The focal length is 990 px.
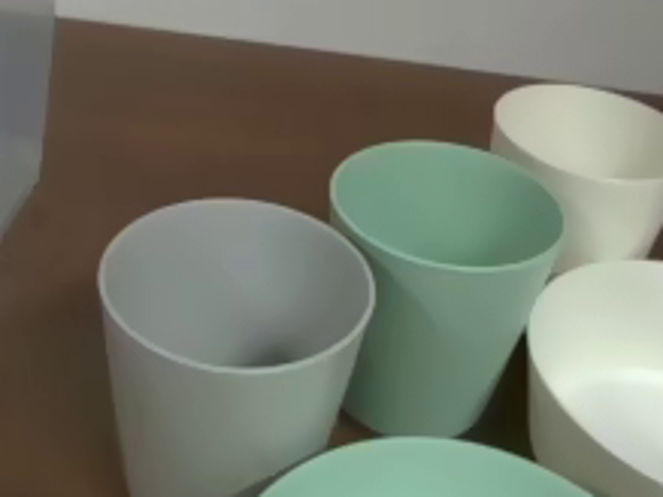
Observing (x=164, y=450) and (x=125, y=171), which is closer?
(x=164, y=450)

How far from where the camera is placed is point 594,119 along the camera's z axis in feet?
1.348

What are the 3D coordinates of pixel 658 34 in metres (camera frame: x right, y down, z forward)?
(0.202, -0.133, 0.612)

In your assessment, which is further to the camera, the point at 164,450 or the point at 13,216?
the point at 13,216

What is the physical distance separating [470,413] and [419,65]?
0.327 m

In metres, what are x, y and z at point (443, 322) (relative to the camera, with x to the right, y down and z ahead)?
(0.033, 0.022, 0.305)

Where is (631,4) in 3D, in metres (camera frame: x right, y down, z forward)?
(0.183, -0.150, 0.601)

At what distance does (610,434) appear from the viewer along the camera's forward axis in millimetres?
364

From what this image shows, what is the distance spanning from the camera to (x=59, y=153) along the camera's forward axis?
0.474m

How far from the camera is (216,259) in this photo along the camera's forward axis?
0.311 meters

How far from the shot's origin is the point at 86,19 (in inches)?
24.16

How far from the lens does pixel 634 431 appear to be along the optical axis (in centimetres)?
36.8

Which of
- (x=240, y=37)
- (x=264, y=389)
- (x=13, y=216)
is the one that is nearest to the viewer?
(x=264, y=389)

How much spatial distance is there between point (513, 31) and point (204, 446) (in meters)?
0.423

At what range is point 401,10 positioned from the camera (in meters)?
0.607

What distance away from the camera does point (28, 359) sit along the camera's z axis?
0.355 meters

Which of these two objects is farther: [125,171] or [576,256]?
[125,171]

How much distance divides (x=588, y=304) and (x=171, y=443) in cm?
17.1

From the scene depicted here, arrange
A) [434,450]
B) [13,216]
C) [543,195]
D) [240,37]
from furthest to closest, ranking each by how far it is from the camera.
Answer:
[240,37] → [13,216] → [543,195] → [434,450]

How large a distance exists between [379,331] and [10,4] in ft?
0.580

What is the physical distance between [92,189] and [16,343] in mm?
112

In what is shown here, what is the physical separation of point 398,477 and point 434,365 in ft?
0.159

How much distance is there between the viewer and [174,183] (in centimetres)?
46.8
